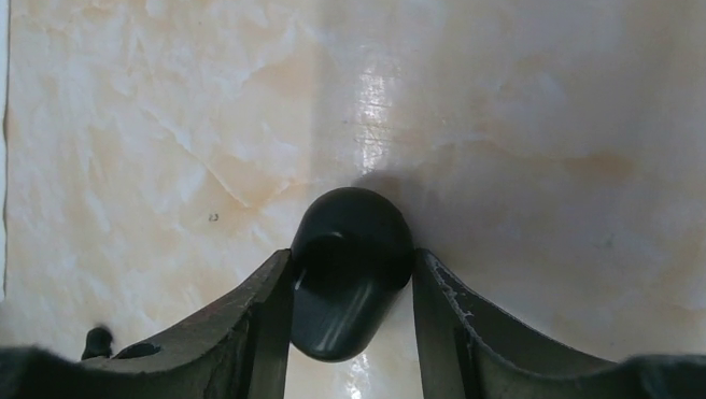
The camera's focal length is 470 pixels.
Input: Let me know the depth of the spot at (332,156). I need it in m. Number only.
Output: 0.159
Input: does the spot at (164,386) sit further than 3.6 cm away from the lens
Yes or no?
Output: yes
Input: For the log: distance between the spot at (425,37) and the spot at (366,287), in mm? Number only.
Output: 73
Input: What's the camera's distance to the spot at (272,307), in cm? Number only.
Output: 10.4
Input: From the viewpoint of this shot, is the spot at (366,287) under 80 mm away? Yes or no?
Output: no
